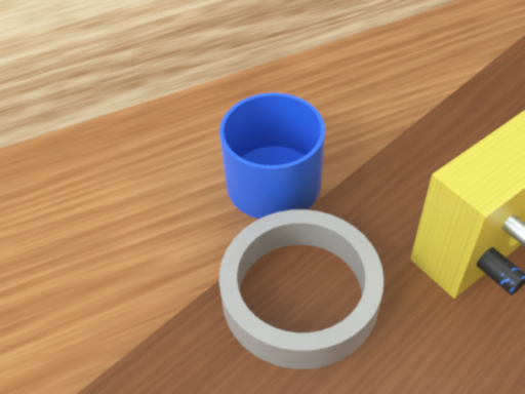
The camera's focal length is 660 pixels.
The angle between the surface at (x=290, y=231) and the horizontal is 90 deg.
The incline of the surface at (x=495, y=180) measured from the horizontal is 0 deg.
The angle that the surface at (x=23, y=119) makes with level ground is 90 deg.
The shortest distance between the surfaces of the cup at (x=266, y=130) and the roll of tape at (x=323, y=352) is 0.5 inches.
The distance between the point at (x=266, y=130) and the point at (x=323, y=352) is 6.9 inches.
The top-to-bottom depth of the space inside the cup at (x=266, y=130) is 2.0 inches.
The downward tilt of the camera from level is 51 deg.
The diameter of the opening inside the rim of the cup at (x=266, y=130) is 2.5 inches.
